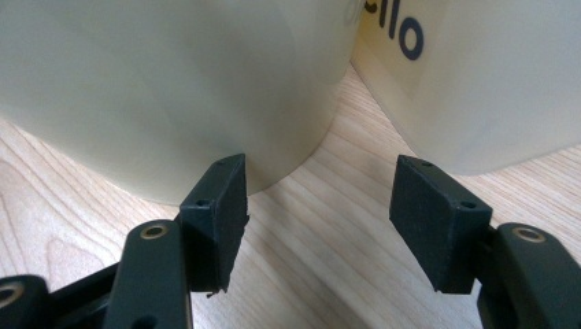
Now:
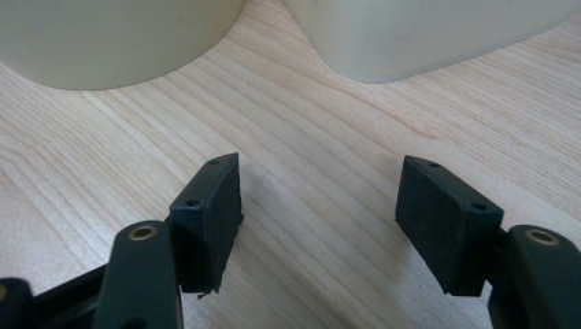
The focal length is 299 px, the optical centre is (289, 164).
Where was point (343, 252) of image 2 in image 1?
out of view
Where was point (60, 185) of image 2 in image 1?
hidden
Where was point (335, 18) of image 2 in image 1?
[437, 120]
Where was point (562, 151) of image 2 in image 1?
out of view
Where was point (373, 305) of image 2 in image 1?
out of view
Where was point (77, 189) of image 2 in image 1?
hidden
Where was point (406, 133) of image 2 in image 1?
hidden
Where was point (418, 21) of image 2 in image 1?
[531, 128]
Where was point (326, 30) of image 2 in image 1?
[421, 125]
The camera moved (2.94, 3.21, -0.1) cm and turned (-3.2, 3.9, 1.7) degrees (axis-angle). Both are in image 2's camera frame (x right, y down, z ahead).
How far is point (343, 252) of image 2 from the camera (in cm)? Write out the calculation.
Match in image 1: out of view, so can't triangulate
Depth ≈ 10.2 cm
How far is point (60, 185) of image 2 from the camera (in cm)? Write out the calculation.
Match in image 1: hidden, so can't triangulate
Depth ≈ 11.3 cm
